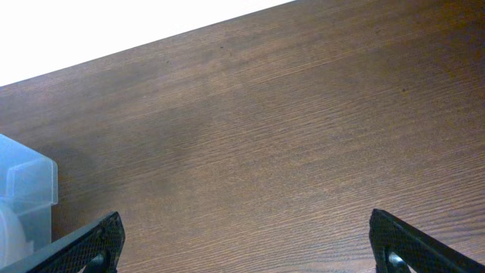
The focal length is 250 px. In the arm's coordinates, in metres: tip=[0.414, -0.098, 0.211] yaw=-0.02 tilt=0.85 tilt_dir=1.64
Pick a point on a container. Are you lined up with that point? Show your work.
Container: pixel (27, 167)
Going straight down, the gripper lands at: (258, 238)
Offset right in the image ~ -0.340 m
Offset up in the image ~ 0.091 m
Image right, in the arm's axes = (cos(yaw), sin(yaw)) = (cos(-0.02), sin(-0.02)) = (1.000, -0.020)
Image up, in the arm's axes = (-sin(yaw), cos(yaw)) = (0.020, 1.000)
Move = offset right * image right + offset up * image up = -0.340 * (1.000, -0.020) + 0.091 * (0.020, 1.000) = (-0.338, 0.098) m
Target = tip + move = (0.414, -0.098) + (-0.338, 0.098) = (0.076, 0.000) m
Length of the move = sqrt((-0.338)**2 + 0.098**2) = 0.352 m
Lined up (within 0.02 m)? 0.352 >= 0.02, so no
